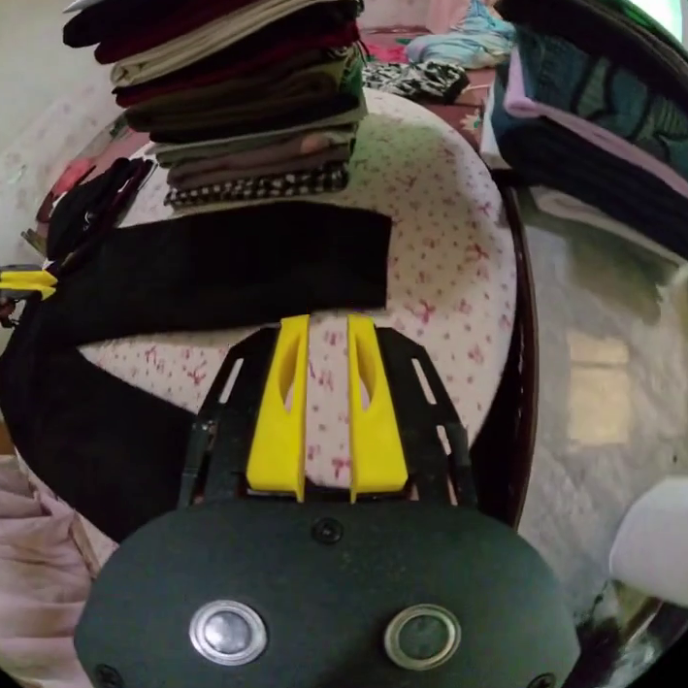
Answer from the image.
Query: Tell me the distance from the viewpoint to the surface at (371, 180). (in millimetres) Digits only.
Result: 382
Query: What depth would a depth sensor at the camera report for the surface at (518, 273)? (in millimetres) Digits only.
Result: 291
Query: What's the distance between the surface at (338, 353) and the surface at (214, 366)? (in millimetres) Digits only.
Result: 157
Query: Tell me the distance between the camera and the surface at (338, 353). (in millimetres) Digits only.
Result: 298
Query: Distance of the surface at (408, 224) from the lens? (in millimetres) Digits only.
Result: 341
